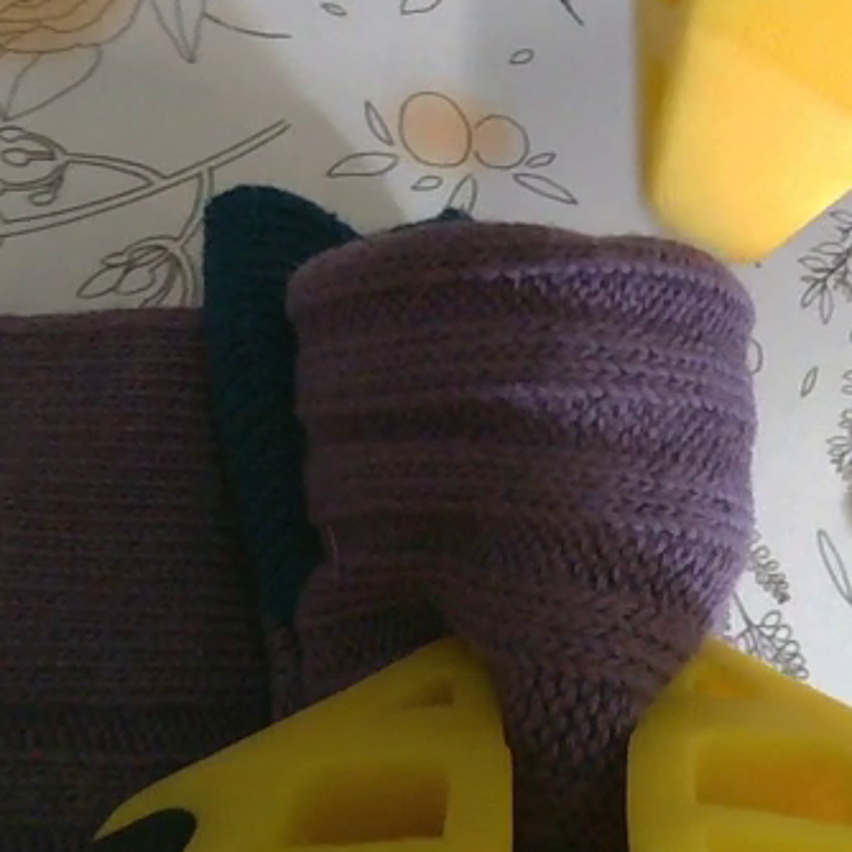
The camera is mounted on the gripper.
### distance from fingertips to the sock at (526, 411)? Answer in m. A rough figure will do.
roughly 0.03 m

